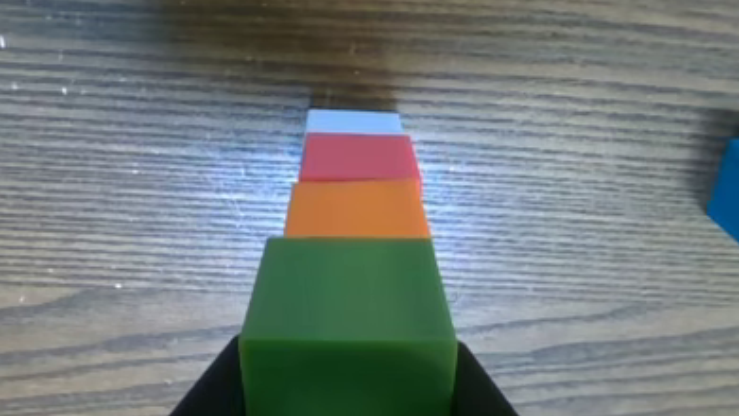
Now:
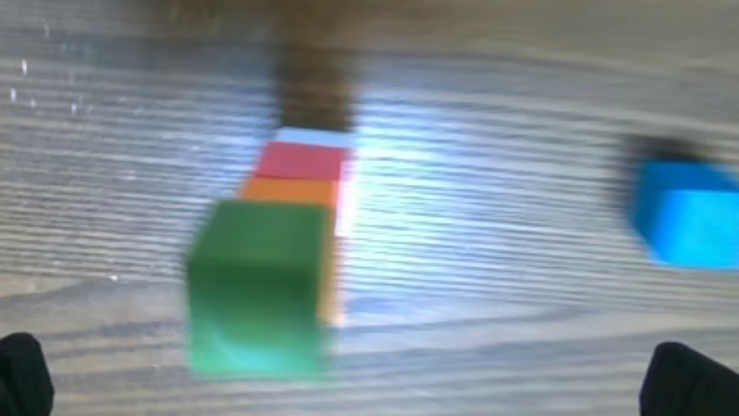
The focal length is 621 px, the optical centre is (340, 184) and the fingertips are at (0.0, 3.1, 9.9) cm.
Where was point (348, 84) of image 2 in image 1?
[389, 56]
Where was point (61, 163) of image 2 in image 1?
[51, 156]
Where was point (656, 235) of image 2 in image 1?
out of view
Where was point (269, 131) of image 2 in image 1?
[297, 113]
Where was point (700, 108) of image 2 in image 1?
out of view
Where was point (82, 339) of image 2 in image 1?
[83, 355]
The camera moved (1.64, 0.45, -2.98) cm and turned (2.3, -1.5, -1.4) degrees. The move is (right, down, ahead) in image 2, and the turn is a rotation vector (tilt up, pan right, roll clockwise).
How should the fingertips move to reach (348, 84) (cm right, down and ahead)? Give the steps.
Same point in image 1: (389, 56)
Lens distortion: small
With the camera's turn undone = (389, 56) rotated by (-2.3, 1.5, 1.4) degrees = (408, 83)
Parallax in x = 408 - 348 = 60 px
Pixels from centre = 408 - 340 = 68 px
Depth = (focal length * move right - pixels from centre * move ahead) / parallax = (621 * 1.64 - 68 * (-2.98)) / 60 = (1018.44 - (-202.64)) / 60 = 1221.08 / 60 = 20.4 cm
Right of the camera = (x - centre x) * depth / focal length = (348 - 340) * 20.4 / 621 = 0.3 cm
Down from the camera = (y - centre y) * depth / focal length = (84 - 184) * 20.4 / 621 = -3.3 cm
From the fingertips = (right, down, depth) - fingertips = (0.3, -3.3, 20.4) - (0.0, 3.1, 9.9) = (0.3, -6.4, 10.5) cm
Between the fingers? no
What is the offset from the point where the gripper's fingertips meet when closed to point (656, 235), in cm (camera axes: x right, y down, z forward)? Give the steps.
Same point in image 1: out of view, so can't triangulate
Depth by eye ~ 19.4 cm
Right of the camera = (x - centre x) * depth / focal length = (656 - 340) * 19.4 / 621 = 9.9 cm
Down from the camera = (y - centre y) * depth / focal length = (235 - 184) * 19.4 / 621 = 1.6 cm
From the fingertips = (right, down, depth) - fingertips = (9.9, 1.6, 19.4) - (0.0, 3.1, 9.9) = (9.9, -1.5, 9.5) cm
Between the fingers? no
